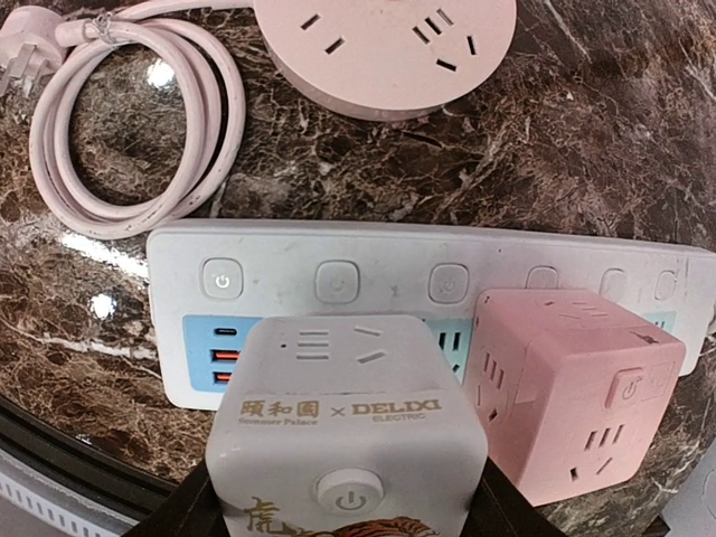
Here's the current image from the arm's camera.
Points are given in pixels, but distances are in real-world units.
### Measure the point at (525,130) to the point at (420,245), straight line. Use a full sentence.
The point at (525,130) and the point at (420,245) are 8.1 cm apart.

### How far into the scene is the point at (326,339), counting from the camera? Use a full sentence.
The distance from the camera to the point at (326,339) is 9.8 cm.

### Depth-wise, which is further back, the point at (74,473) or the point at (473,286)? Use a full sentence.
Comparing the point at (74,473) with the point at (473,286), the object at greater depth is the point at (74,473).

